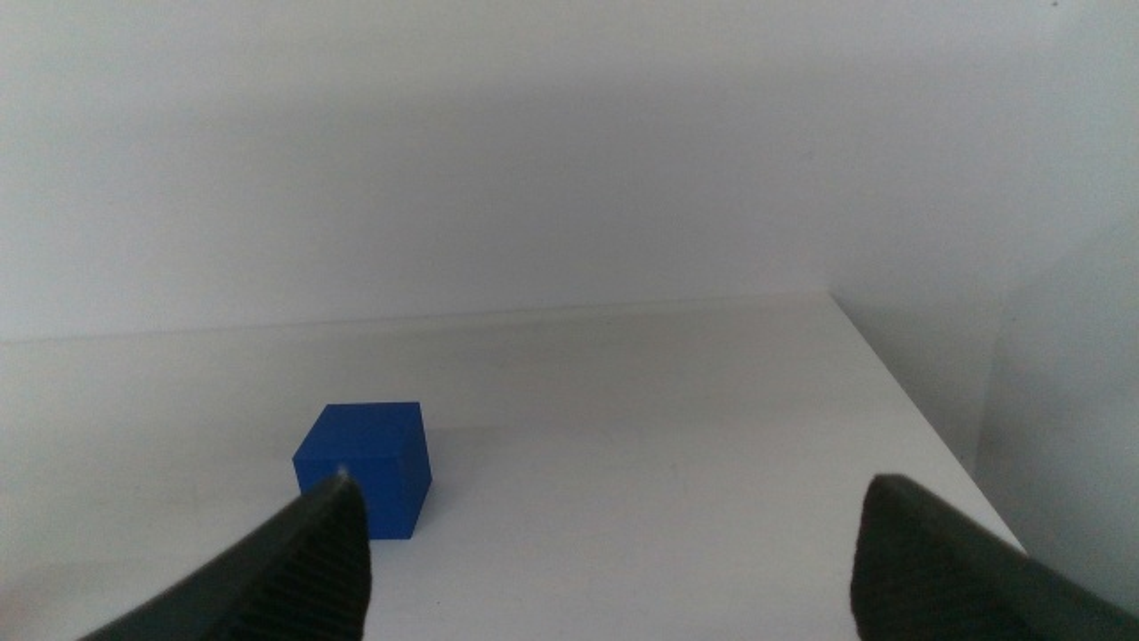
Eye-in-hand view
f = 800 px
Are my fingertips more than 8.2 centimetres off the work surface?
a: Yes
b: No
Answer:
a
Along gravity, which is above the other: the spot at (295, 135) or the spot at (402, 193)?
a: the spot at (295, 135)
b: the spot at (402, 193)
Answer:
a
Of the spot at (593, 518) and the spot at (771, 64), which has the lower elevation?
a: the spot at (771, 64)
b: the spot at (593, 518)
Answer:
b
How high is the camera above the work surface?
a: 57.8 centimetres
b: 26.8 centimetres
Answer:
b
